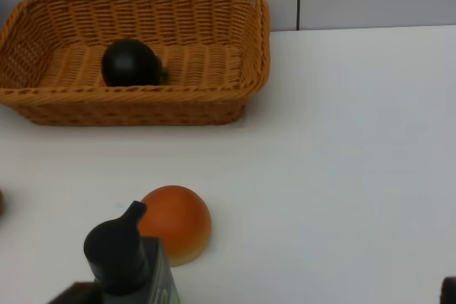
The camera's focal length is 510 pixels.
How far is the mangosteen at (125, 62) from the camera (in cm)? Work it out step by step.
Real size ≈ 6.0 cm
Edge pixels: (101, 63), (159, 61)
Size in the image = √((159 - 101)² + (63 - 61)²) = 58 px
Distance from the camera = focal length · real size / size in the image = 510 · 6.0 / 58 = 52.8 cm
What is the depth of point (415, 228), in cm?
45.7
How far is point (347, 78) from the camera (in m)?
0.602
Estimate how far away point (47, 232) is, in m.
0.457
